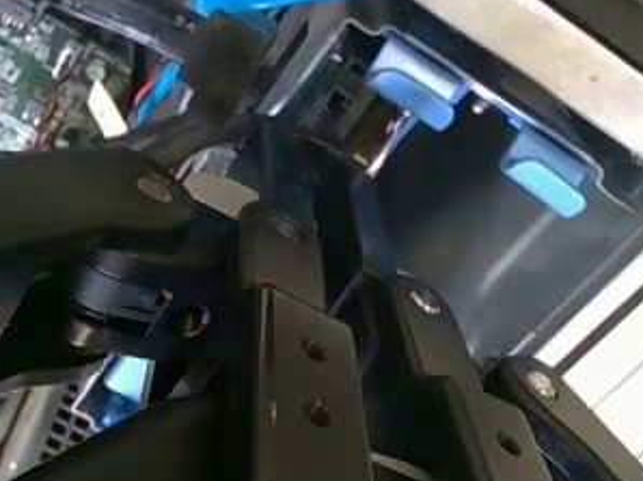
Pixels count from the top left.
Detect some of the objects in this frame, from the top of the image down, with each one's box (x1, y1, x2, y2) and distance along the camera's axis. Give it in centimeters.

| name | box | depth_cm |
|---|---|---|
| blue plastic latch | [367, 37, 466, 132] | 14.9 |
| black cable | [117, 39, 151, 114] | 29.4 |
| blue plastic latch | [501, 123, 591, 218] | 15.5 |

